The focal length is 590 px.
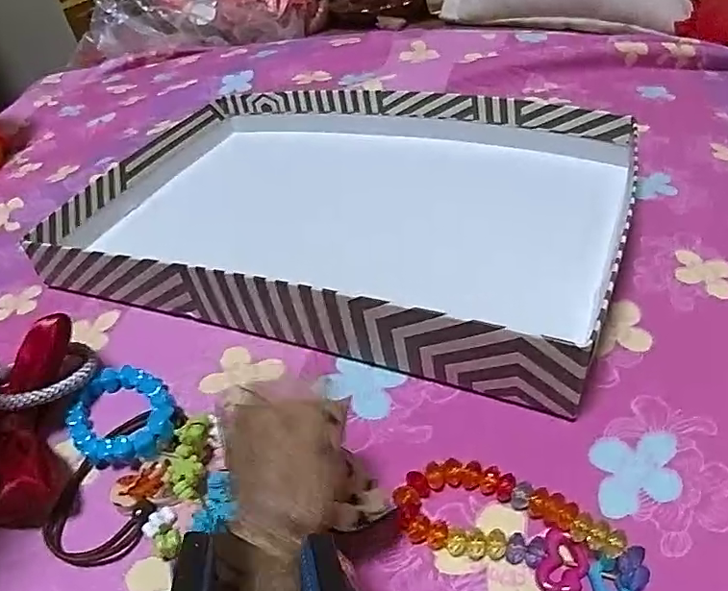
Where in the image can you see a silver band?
(27,399)

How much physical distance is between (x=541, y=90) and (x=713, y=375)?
351 mm

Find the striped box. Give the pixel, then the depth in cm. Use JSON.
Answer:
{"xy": [298, 307], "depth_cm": 24.3}

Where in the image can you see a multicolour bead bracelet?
[514, 518]

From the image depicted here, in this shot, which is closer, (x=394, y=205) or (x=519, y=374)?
(x=519, y=374)

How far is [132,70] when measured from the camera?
2.778 feet

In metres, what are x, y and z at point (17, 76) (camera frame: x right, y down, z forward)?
(-1.009, -0.730, 1.521)

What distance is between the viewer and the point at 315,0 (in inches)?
37.31

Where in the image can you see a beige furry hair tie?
(274, 489)

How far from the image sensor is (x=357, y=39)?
0.74 m

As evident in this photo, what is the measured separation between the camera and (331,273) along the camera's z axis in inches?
12.07

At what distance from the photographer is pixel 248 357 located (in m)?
0.27

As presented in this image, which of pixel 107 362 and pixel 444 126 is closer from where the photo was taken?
pixel 107 362

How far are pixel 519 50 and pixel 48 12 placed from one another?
138.8 centimetres

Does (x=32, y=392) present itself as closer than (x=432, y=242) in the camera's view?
Yes

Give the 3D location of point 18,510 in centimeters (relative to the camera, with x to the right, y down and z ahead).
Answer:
(-13.4, 8.2, 19.2)

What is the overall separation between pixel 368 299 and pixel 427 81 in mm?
353

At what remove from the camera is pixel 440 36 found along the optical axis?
2.119 ft

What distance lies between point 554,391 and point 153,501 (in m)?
0.15

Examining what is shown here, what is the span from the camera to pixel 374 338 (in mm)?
235

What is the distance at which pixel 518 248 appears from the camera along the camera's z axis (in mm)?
303

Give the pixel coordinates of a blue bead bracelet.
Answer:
[125,417]
